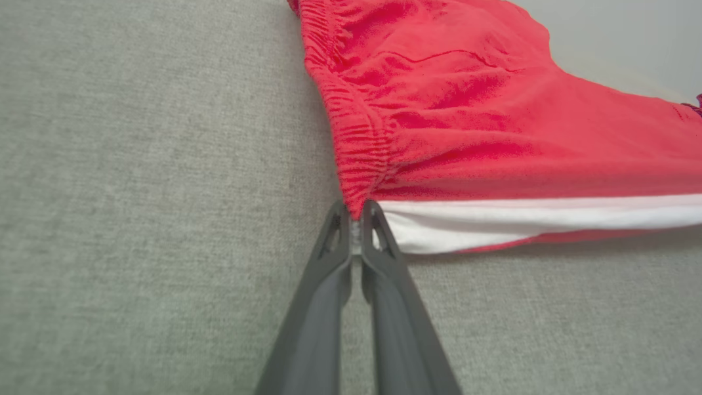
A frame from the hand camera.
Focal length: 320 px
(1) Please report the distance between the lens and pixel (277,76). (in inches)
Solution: I'd say 6.7 in.
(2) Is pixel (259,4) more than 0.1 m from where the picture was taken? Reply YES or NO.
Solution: YES
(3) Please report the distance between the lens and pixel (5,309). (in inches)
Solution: It's roughly 3.5 in from the lens.
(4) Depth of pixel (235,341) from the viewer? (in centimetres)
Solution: Close to 10.0 cm.
